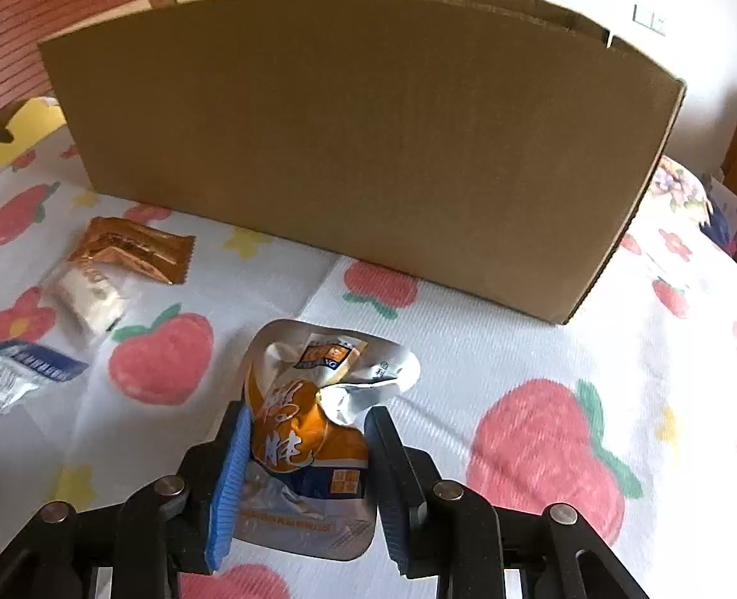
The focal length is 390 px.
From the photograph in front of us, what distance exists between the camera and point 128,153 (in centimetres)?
17.7

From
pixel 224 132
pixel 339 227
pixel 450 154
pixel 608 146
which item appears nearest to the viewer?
pixel 608 146

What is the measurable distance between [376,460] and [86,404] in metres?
0.12

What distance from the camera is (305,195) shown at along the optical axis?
0.537 ft

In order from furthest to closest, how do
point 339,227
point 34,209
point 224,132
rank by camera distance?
1. point 34,209
2. point 339,227
3. point 224,132

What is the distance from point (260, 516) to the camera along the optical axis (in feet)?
0.31

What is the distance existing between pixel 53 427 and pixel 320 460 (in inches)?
4.55

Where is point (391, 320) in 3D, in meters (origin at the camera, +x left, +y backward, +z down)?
(-0.010, -0.165, 0.009)

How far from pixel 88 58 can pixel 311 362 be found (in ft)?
0.59

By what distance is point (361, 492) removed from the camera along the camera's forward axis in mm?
94

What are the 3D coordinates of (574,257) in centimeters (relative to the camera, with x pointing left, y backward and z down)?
(-8.1, -13.7, -1.7)

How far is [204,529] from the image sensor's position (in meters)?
0.06

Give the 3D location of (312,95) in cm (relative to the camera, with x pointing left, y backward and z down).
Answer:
(1.7, -12.4, -7.2)

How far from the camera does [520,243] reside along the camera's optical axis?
0.14 meters

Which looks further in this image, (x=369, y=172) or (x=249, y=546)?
(x=369, y=172)

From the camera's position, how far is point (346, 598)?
95mm

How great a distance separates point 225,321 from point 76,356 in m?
0.07

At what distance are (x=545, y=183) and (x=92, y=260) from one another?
0.650 ft

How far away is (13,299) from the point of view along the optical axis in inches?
6.09

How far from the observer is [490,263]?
0.514 feet

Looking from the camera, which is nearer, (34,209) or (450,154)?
(450,154)

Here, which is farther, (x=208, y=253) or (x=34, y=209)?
(x=34, y=209)

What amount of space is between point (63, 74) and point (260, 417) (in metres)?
0.21
